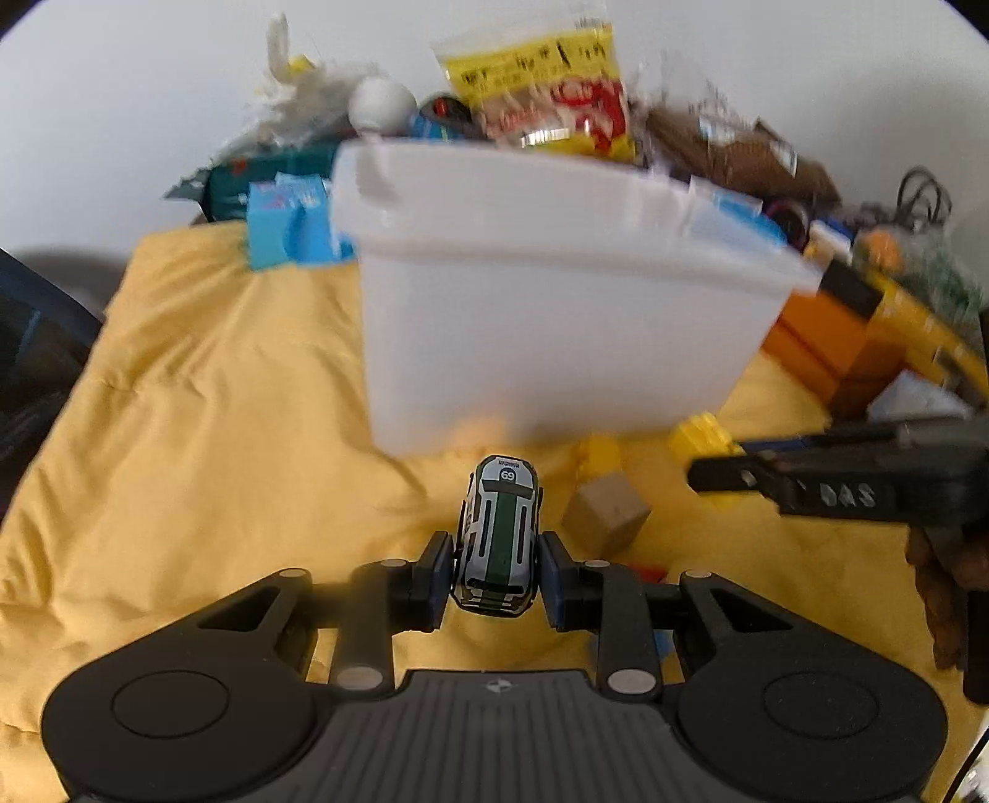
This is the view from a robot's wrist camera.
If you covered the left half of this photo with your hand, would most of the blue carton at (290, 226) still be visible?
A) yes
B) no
B

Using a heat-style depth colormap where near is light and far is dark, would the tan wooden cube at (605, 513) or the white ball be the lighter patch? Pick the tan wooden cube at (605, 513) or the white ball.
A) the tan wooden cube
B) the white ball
A

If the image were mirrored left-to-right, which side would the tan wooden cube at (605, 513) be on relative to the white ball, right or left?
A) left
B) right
A

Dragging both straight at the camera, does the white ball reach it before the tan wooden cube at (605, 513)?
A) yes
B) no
B

